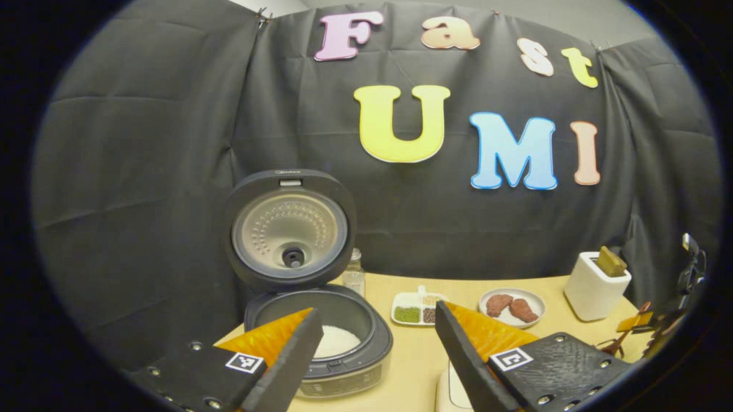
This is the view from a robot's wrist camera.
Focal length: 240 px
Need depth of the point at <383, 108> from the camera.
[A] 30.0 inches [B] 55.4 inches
[A]
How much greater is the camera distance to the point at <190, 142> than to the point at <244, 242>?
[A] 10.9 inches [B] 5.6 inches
[A]
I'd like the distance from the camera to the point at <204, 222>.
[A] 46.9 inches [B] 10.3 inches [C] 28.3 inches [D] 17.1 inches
[C]
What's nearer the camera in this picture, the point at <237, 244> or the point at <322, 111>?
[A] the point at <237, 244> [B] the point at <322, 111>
[A]
